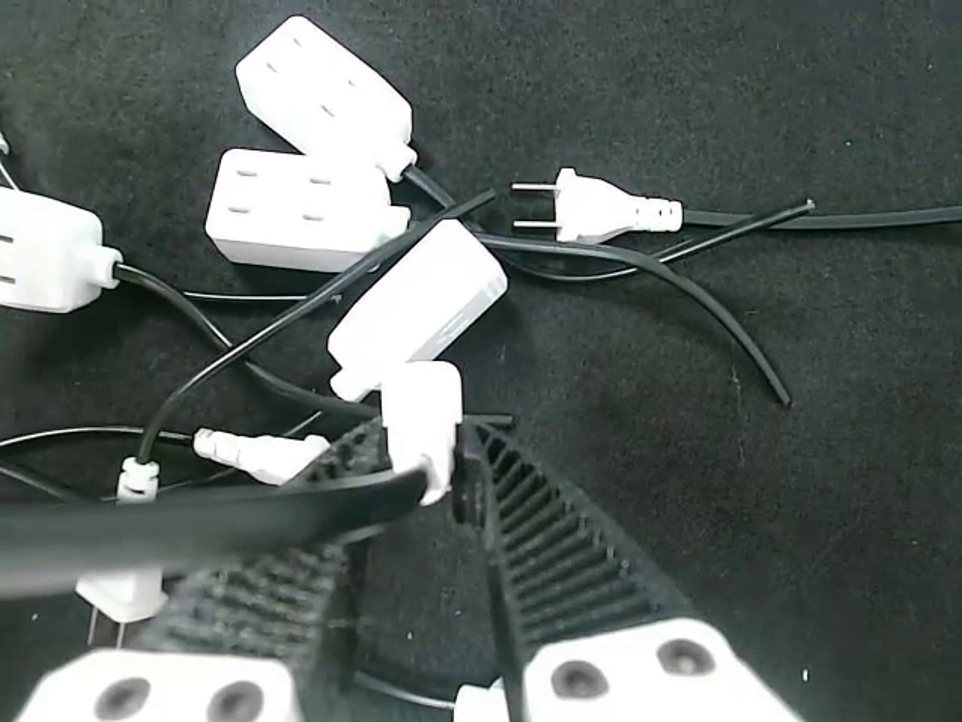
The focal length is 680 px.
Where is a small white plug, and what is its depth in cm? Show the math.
Position in the image: (423, 409)
Opposite edges: (386, 435), (455, 431)
Apparent size = √((455 − 386)² + (435 − 431)²) = 69 px
True size ≈ 1.3 cm
Depth = focal length × true size ÷ apparent size = 680 × 1.3 ÷ 69 = 12.8 cm
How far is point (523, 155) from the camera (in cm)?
21.9
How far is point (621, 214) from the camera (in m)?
0.201
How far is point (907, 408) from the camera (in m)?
0.196
